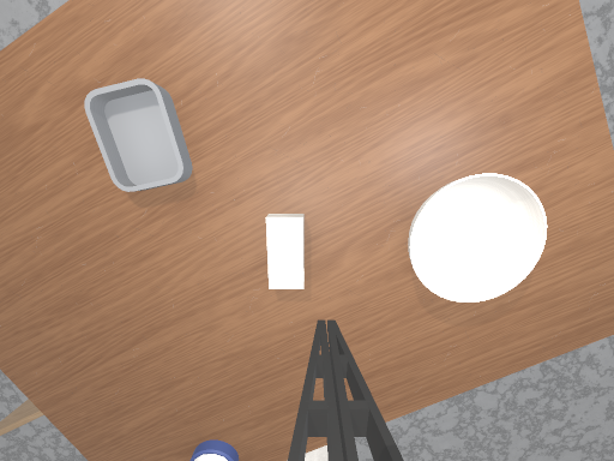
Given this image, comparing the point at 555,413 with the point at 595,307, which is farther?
the point at 555,413

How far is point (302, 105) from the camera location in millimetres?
336

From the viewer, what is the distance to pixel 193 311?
41.3 centimetres

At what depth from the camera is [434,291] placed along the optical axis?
330 mm

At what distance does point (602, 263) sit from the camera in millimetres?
383

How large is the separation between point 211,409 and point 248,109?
521mm

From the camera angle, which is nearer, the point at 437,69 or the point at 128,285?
the point at 437,69

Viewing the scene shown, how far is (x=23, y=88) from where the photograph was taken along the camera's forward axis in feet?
1.10

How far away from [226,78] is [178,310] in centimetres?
36.0

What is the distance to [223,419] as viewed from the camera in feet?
1.53

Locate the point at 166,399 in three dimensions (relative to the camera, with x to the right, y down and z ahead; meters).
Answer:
(-0.259, 0.310, 0.457)

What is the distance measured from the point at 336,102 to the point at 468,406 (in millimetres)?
1994

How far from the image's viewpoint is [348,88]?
330 mm

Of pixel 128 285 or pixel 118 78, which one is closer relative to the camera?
pixel 118 78

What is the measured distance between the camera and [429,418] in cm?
156.8

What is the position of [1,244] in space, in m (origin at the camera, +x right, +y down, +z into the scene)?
(-0.479, 0.022, 0.389)

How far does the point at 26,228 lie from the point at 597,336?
3.062ft
